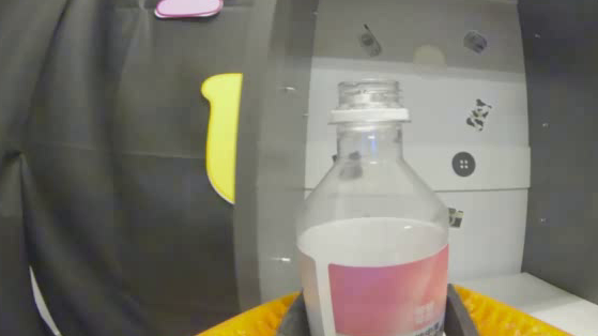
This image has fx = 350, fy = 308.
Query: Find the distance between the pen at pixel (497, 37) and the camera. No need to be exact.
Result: I can't tell, because I don't see any pen.
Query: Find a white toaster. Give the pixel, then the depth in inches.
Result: I don't see the white toaster anywhere in the frame.
